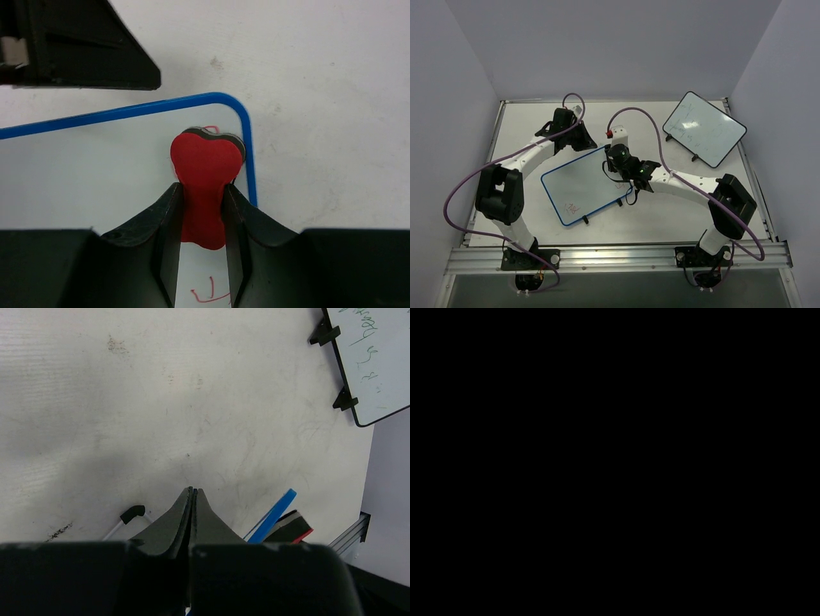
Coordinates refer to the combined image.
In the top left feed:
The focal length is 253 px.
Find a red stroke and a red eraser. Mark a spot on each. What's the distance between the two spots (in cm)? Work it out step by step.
Red stroke: at (212, 287), depth ≈ 20.3 cm
Red eraser: at (205, 160), depth ≈ 13.2 cm
Difference in the image plane ≈ 10.5 cm
Depth difference = 20.3 - 13.2 = 7.1 cm
Straight-line distance = √(difference in the image plane² + depth difference²) = √(10.5² + 7.1²) = 12.7 cm
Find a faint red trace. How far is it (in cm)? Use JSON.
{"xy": [210, 129], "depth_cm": 14.7}
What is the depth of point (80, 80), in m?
0.127
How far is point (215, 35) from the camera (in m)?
0.319
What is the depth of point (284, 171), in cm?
28.1
